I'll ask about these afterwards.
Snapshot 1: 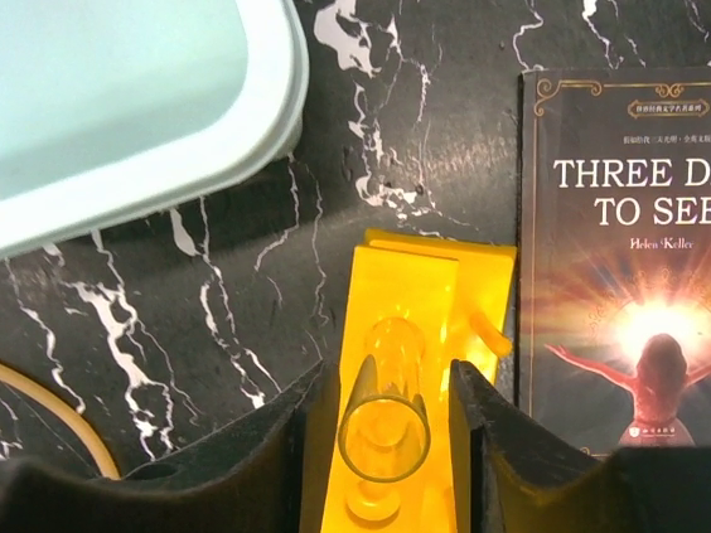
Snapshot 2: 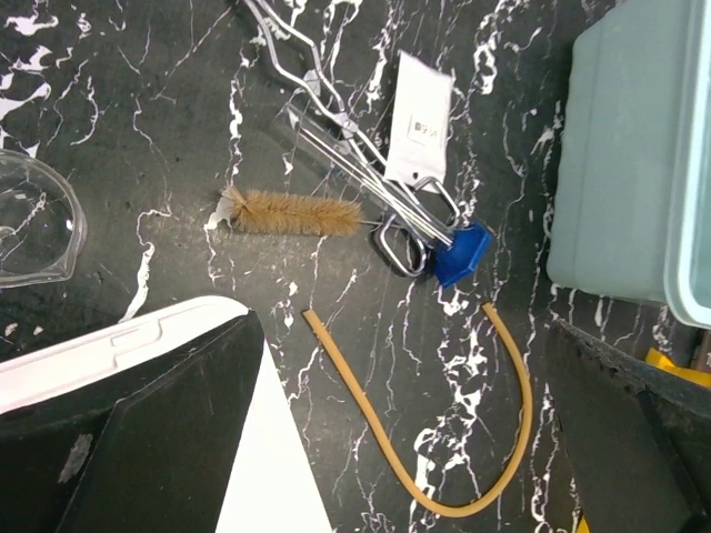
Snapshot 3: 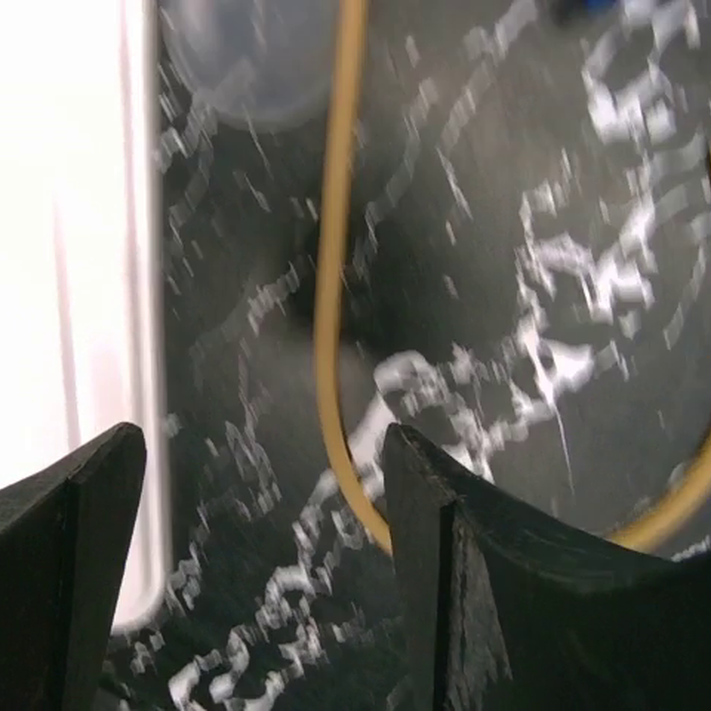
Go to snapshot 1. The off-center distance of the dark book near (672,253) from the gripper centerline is 13.9 centimetres to the right.
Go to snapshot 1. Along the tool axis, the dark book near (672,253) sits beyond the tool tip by 11.6 centimetres.
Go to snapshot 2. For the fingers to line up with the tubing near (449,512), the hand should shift 3.7 centimetres to the right.
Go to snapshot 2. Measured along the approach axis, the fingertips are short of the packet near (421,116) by 24.4 centimetres.
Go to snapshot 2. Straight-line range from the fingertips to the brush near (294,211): 17.9 centimetres.
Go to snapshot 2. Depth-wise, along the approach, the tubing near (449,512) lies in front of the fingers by 1.7 centimetres.
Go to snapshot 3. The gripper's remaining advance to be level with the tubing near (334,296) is 8.2 centimetres.
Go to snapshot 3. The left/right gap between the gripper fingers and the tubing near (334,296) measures 2.3 centimetres to the right.
